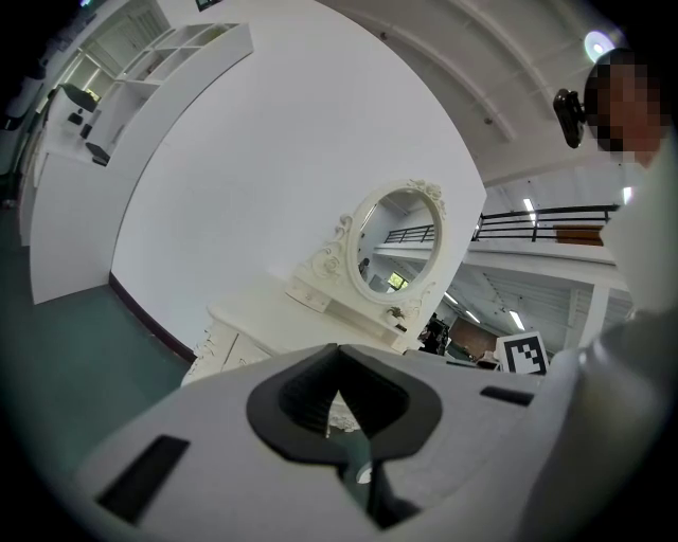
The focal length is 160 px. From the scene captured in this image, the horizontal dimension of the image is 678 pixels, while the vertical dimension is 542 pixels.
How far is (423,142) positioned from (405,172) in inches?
10.92

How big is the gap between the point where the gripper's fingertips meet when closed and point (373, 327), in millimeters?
696

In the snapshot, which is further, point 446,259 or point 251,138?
point 446,259

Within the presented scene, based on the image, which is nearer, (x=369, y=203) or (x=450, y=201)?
(x=369, y=203)

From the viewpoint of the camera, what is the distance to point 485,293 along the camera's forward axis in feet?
11.567

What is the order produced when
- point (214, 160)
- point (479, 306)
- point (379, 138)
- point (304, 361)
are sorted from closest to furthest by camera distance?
point (304, 361) < point (214, 160) < point (379, 138) < point (479, 306)

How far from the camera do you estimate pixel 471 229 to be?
35.19 inches

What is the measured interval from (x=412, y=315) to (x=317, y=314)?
1.789ft

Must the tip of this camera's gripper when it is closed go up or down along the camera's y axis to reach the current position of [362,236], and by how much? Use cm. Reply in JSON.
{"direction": "up", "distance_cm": 19.5}

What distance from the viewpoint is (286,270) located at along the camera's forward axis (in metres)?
0.709

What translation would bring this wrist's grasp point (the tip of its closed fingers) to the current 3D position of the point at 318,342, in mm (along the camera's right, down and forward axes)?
(-62, 159, 305)

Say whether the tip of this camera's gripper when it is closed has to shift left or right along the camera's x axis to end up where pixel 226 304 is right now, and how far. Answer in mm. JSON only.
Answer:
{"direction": "left", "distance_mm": 251}

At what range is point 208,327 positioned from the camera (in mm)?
286

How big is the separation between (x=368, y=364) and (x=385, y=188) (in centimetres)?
79.0

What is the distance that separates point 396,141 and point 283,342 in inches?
40.90

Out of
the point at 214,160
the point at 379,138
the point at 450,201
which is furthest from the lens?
the point at 450,201

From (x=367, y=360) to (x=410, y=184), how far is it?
2.857 feet

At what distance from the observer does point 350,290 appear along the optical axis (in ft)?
2.442

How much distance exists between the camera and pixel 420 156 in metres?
0.746

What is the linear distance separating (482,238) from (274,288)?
4.166 m

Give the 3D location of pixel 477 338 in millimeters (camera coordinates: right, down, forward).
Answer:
(4804, 2495, 4165)

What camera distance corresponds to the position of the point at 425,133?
735 millimetres

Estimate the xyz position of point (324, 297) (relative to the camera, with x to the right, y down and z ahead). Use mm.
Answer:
(-50, 124, 607)

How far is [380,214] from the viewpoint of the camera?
2.469ft

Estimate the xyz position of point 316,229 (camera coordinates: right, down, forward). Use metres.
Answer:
(-0.098, -0.168, 0.709)

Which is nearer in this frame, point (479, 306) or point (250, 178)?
point (250, 178)

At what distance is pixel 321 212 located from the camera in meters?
0.703
